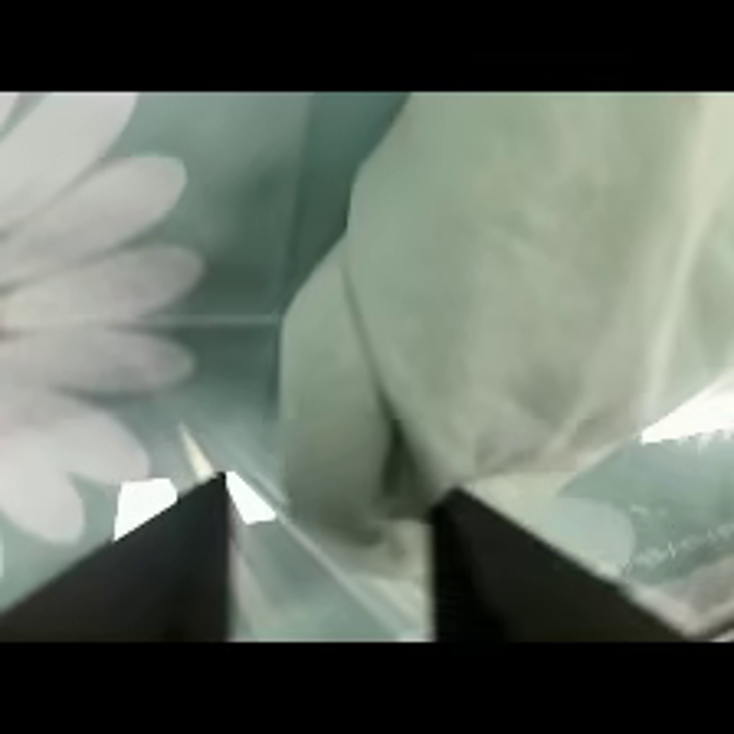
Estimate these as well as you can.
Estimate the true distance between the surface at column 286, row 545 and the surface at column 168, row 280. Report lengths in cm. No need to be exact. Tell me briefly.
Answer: Somewhere around 9 centimeters.
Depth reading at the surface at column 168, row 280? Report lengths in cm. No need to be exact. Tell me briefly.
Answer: It's 17 centimeters away.
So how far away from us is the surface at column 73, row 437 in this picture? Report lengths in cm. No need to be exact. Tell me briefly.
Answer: Around 17 centimeters.
